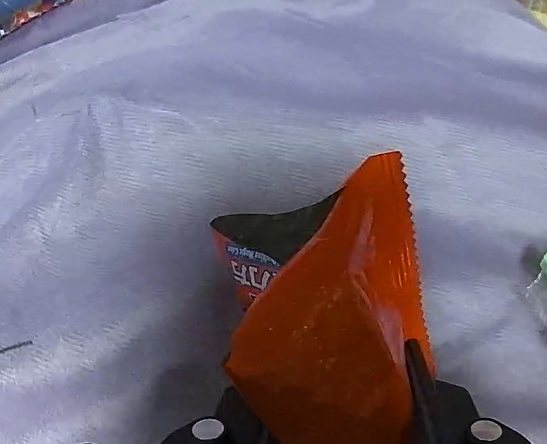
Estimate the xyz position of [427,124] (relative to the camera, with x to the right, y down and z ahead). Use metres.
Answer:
(0.070, -0.046, 0.178)

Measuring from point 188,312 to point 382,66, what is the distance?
0.150 m

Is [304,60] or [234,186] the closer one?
[234,186]

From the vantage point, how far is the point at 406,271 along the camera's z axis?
0.103 m

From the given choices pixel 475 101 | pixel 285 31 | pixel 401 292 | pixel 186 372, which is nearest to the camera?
pixel 401 292

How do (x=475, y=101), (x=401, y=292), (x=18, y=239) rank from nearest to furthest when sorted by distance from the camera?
(x=401, y=292) → (x=18, y=239) → (x=475, y=101)

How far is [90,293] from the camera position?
14.2 cm

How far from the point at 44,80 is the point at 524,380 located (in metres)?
0.261

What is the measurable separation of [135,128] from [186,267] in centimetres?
7.3

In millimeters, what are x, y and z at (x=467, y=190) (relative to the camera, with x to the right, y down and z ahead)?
(83, -15, 163)

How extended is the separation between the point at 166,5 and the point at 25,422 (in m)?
0.209

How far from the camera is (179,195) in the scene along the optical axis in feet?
0.546

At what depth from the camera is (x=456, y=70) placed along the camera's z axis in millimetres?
192

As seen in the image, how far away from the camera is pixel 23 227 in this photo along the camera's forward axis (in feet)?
0.525

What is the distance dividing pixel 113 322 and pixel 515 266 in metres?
0.157

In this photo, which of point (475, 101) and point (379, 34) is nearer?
point (475, 101)

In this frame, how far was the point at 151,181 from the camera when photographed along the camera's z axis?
0.554 ft

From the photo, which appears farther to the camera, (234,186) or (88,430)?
(234,186)

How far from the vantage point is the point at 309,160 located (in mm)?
174

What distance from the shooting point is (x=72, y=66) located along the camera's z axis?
0.622 ft

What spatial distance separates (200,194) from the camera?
0.167 metres

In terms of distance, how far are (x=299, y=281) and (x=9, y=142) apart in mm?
175

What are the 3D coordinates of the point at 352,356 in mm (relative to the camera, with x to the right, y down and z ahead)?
(16, 28, 81)
